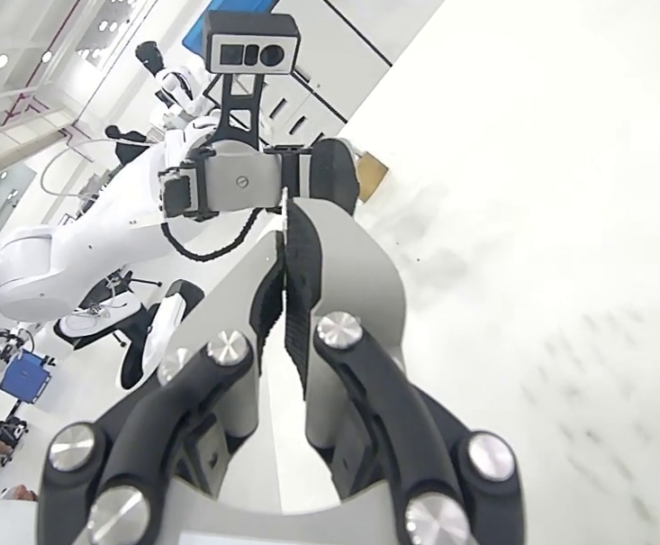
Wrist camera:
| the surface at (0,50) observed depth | 449cm. |
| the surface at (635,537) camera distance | 16cm. |
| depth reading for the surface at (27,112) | 512cm. |
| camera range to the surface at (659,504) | 16cm. |
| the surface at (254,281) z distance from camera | 10cm. |
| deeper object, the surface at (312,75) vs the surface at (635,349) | The surface at (312,75). |
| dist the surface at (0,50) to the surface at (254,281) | 658cm. |
